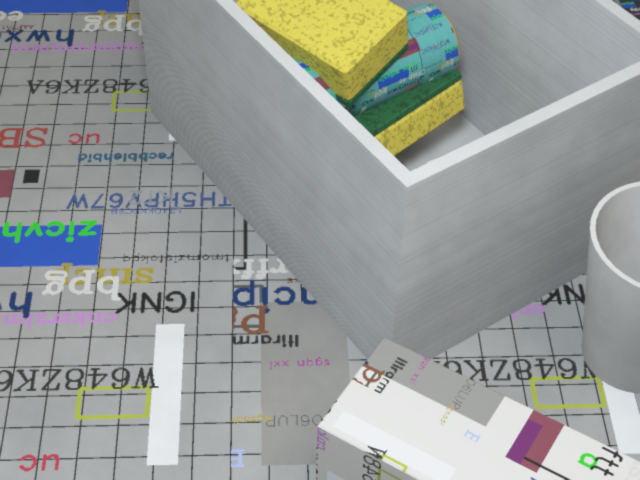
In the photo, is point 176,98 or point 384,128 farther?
point 176,98

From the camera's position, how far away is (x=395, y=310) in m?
0.697

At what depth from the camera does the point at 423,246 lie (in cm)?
67.0

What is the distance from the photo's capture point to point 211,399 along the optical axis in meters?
0.738

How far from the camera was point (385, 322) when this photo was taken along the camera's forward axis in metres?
0.715

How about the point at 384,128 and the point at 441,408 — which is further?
the point at 384,128

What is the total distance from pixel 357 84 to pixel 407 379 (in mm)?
202

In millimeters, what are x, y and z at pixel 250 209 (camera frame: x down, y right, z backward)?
(-21, -47, -824)

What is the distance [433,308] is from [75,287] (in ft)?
0.787

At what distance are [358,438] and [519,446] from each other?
8.4 centimetres

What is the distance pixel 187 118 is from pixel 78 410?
0.756ft

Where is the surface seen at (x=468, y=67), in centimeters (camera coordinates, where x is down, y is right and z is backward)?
(-12.5, 10.7, -88.0)

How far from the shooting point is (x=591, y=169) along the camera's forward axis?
28.59 inches

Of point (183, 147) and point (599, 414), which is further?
point (183, 147)

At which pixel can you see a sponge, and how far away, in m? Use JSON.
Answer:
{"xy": [336, 38], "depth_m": 0.758}

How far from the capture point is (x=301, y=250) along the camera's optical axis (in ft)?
2.552

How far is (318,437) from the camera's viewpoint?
25.65 inches

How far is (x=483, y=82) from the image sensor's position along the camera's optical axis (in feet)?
2.860
